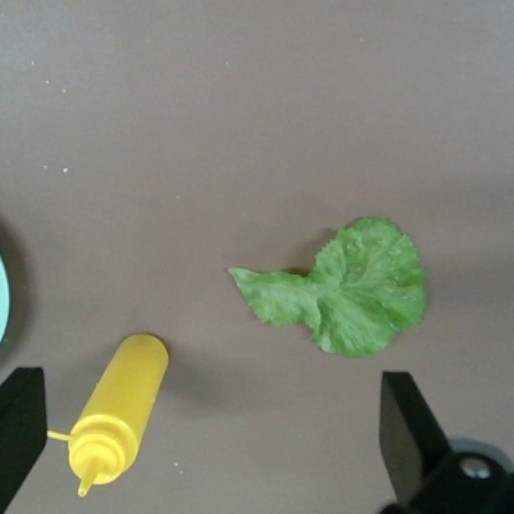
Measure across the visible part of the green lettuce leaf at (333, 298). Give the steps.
True size ≈ 14.2 cm
Endpoints: (269, 323), (420, 266)
Size in pixels = √((420 − 269)² + (323 − 266)²) = 161 px
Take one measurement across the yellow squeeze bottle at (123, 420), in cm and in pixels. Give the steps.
True size ≈ 5.0 cm
Endpoints: (91, 394), (143, 436)
Size in pixels = √((143 − 91)² + (436 − 394)²) = 67 px
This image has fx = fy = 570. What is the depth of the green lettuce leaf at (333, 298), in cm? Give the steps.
Depth = focal length × true size / size in pixels = 570 × 14.2 / 161 = 50.3 cm
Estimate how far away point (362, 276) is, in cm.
50.1
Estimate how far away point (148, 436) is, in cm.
53.7
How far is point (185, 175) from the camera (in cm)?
49.9
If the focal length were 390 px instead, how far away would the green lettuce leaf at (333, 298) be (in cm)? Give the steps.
Depth = focal length × true size / size in pixels = 390 × 14.2 / 161 = 34.4 cm
